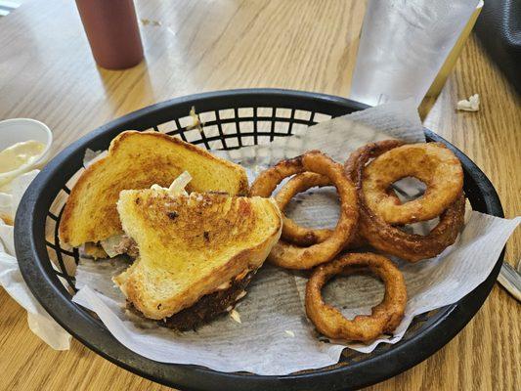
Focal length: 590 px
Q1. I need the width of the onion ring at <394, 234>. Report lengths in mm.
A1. 71 mm

